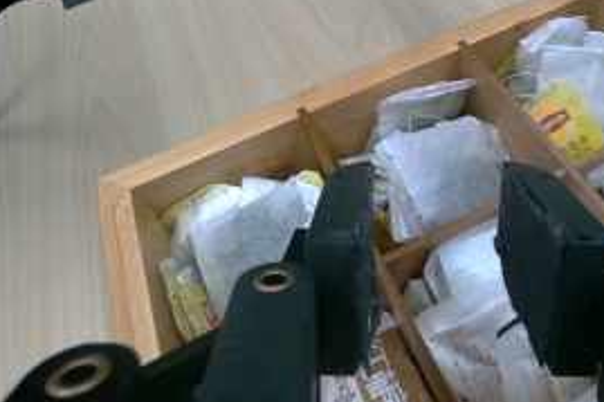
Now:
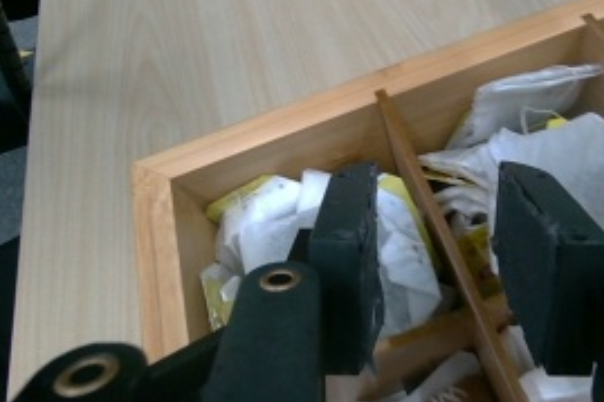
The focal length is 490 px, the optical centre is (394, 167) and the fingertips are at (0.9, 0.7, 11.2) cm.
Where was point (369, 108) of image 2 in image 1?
[293, 123]
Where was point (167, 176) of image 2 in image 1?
[127, 187]
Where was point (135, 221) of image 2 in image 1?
[101, 224]
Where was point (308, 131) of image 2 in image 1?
[245, 144]
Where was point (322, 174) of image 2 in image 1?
[260, 179]
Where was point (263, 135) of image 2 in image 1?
[208, 149]
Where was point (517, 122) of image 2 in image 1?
[405, 124]
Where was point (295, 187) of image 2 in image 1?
[236, 191]
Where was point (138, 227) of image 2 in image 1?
[103, 229]
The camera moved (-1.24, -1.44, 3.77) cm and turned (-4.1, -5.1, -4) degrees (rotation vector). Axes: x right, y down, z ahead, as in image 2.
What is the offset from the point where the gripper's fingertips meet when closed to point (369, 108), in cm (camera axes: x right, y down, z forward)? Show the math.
Same point in image 1: (293, 123)
Lens distortion: small
With the camera's turn undone = (293, 123) rotated by (4.1, 5.1, 4) degrees = (342, 83)
Parallax in x = 342 - 369 = -27 px
Pixels from centre = 342 - 394 = -52 px
Depth = (focal length * move right - pixels from centre * move ahead) / parallax = (490 * (-1.24) - (-52) * 3.77) / (-27) = (-607.6 - (-196.04)) / (-27) = -411.56 / (-27) = 15.2 cm
Right of the camera = (x - centre x) * depth / focal length = (369 - 394) * 15.2 / 490 = -0.8 cm
Down from the camera = (y - centre y) * depth / focal length = (108 - 167) * 15.2 / 490 = -1.8 cm
From the fingertips = (right, down, depth) - fingertips = (-0.8, -1.8, 15.2) - (0.9, 0.7, 11.2) = (-1.7, -2.5, 4.0) cm
Is that point where the fingertips would close? no
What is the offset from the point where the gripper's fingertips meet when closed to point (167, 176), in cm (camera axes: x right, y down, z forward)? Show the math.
Same point in image 1: (127, 187)
Lens distortion: small
With the camera's turn undone = (127, 187) rotated by (4.1, 5.1, 4) degrees = (181, 135)
Parallax in y = 135 - 176 = -41 px
Pixels from centre = 135 - 167 = -32 px
Depth = (focal length * move down - pixels from centre * move ahead) / parallax = (490 * (-1.44) - (-32) * 3.77) / (-41) = (-705.6 - (-120.64)) / (-41) = -584.96 / (-41) = 14.3 cm
Right of the camera = (x - centre x) * depth / focal length = (167 - 394) * 14.3 / 490 = -6.6 cm
Down from the camera = (y - centre y) * depth / focal length = (176 - 167) * 14.3 / 490 = 0.3 cm
From the fingertips = (right, down, depth) - fingertips = (-6.6, 0.3, 14.3) - (0.9, 0.7, 11.2) = (-7.5, -0.4, 3.1) cm
Is that point where the fingertips would close? no
